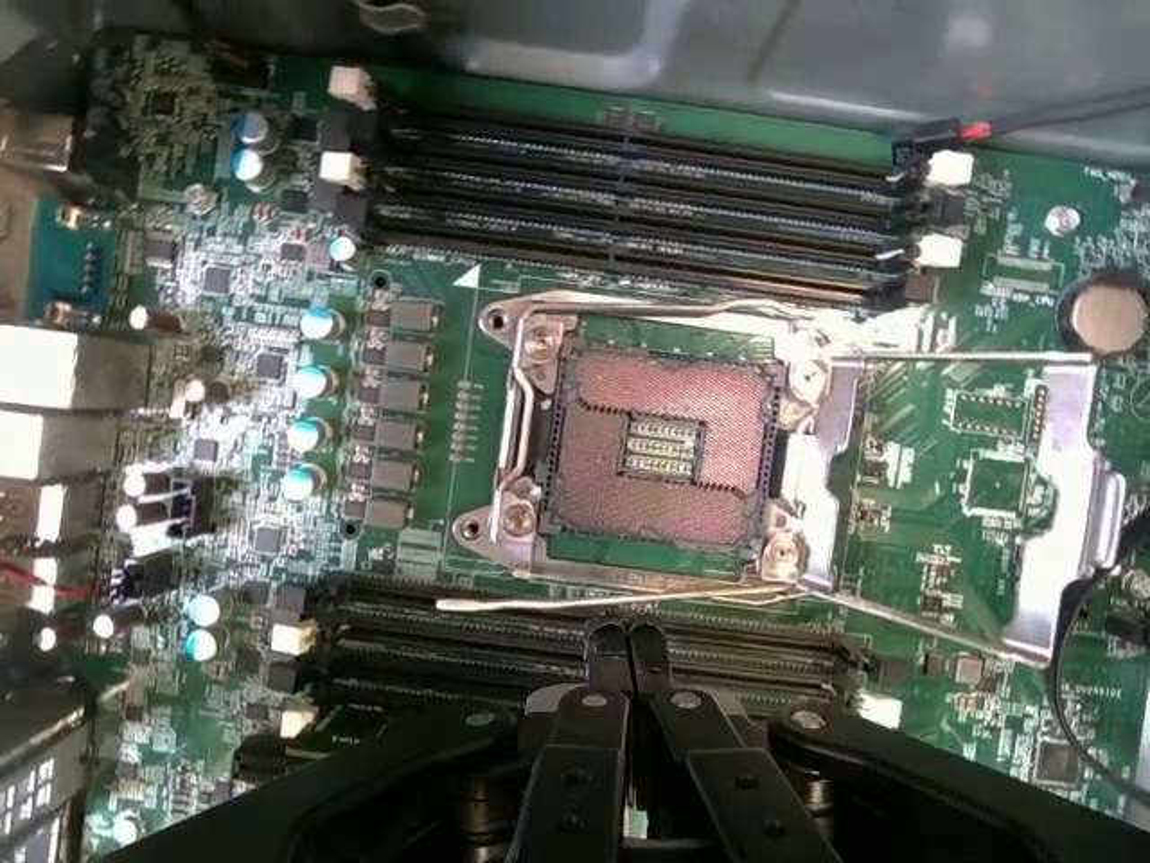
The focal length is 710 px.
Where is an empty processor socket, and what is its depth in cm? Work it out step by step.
Position in the image: (654, 439)
Endpoints: (554, 436), (770, 460)
Size in pixels = √((770 − 554)² + (460 − 436)²) = 217 px
Physical size ≈ 5.7 cm
Depth = focal length × physical size / size in pixels = 710 × 5.7 / 217 = 18.6 cm
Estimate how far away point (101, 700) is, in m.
0.190
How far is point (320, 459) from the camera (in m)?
0.188
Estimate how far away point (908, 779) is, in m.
0.085
